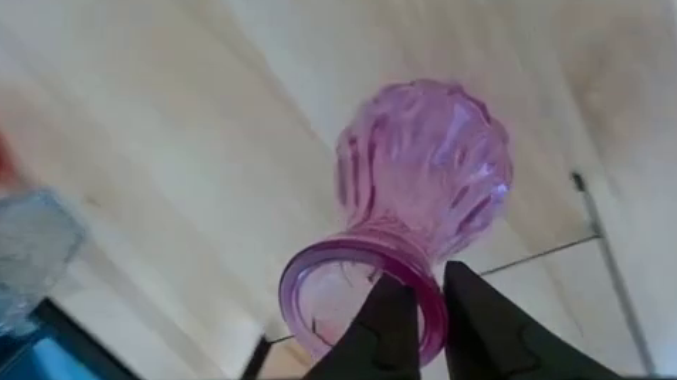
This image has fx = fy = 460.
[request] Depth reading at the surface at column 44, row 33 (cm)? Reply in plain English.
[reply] It's roughly 21.6 centimetres from the lens.
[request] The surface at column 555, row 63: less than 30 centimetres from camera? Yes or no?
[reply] yes
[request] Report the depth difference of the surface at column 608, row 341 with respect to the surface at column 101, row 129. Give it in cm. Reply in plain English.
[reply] The gap is 3.7 centimetres.
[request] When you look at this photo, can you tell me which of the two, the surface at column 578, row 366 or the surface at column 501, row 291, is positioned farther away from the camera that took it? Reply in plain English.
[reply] I think the surface at column 501, row 291.
